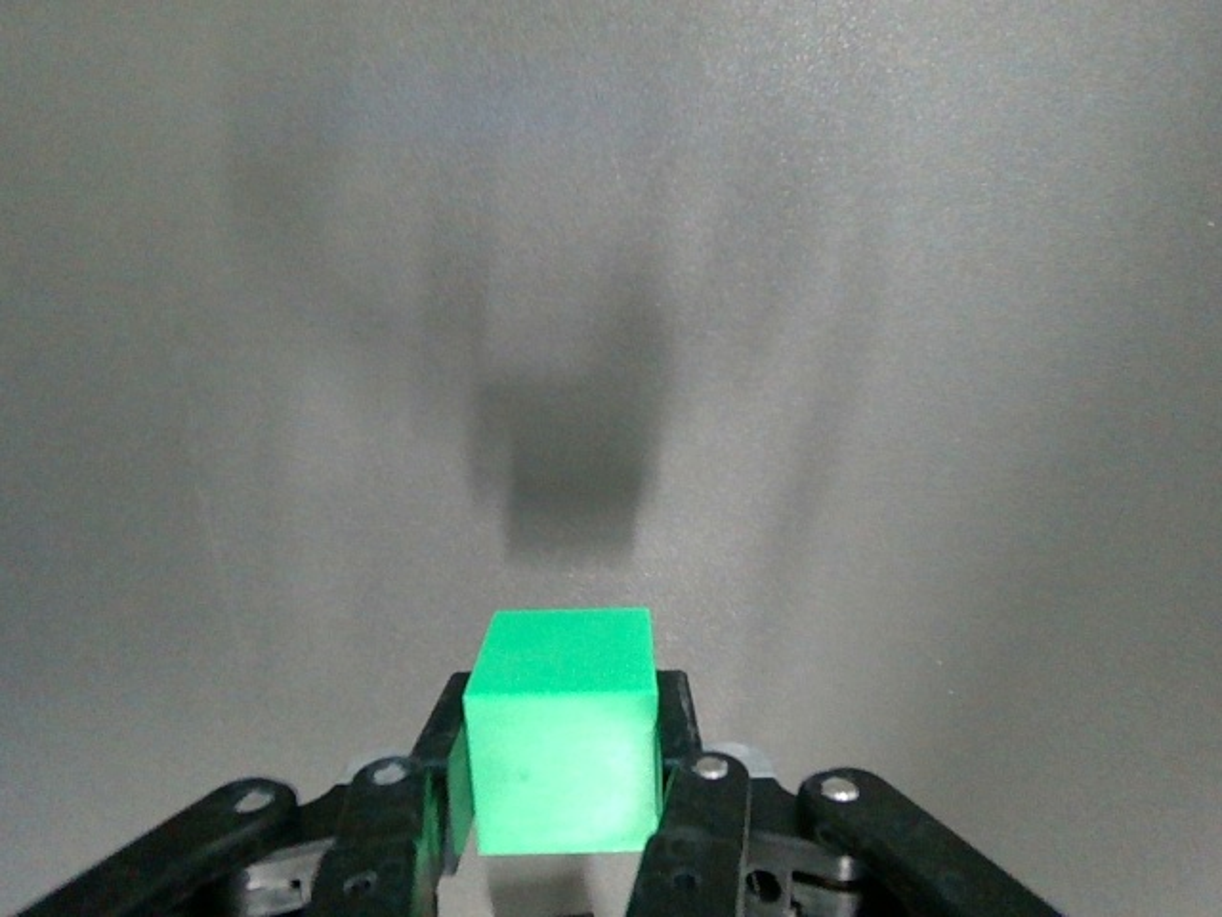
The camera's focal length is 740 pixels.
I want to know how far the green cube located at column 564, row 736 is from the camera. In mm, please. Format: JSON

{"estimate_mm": 135}

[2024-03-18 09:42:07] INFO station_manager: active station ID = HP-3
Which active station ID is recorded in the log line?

The active station ID recorded is HP-3.

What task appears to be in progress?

The gripper appears to be picking up or placing an object.

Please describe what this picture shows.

A black two-fingered gripper holds a bright green cube above a plain grey surface on which soft shadows are cast.

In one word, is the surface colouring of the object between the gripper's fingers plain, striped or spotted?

Plain

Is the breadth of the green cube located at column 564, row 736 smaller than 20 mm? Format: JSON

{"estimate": false}

